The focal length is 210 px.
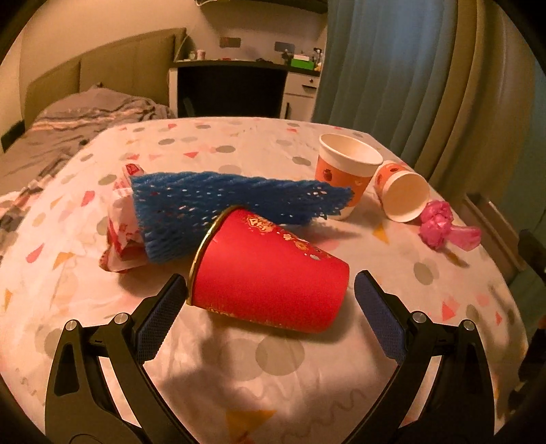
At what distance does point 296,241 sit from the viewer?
4.96 inches

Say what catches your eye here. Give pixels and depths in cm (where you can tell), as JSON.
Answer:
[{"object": "blue foam net", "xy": [232, 202]}, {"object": "crumpled wrapper", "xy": [119, 239], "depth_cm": 11.2}, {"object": "red cup", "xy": [270, 273], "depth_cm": 10.7}, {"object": "table", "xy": [444, 283], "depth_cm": 17.4}]

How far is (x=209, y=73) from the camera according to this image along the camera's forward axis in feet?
3.791

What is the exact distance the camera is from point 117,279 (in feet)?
0.447

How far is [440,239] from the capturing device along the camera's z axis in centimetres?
20.2

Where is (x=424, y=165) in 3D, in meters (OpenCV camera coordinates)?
(0.484, -0.164, 0.509)

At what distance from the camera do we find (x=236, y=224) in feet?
0.391

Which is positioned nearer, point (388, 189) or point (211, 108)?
point (388, 189)

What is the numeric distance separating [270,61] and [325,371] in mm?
1982

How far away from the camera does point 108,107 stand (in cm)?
91.5

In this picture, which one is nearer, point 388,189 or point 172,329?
point 172,329

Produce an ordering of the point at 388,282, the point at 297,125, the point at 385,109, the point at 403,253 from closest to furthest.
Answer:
1. the point at 388,282
2. the point at 403,253
3. the point at 297,125
4. the point at 385,109

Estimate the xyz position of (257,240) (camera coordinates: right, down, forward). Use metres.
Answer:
(-0.008, 0.013, 0.115)

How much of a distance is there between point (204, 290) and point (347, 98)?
1086 mm

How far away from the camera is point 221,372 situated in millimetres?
104

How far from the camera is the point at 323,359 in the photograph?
0.118 meters

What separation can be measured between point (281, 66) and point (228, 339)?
4.522ft

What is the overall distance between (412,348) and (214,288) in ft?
0.316
